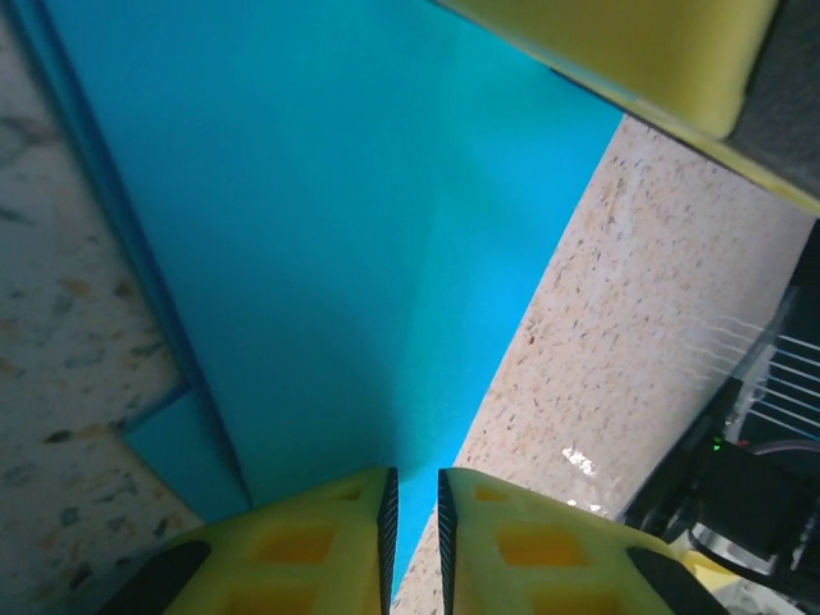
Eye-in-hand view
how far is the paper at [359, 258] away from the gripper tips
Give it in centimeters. My estimate: 5cm.
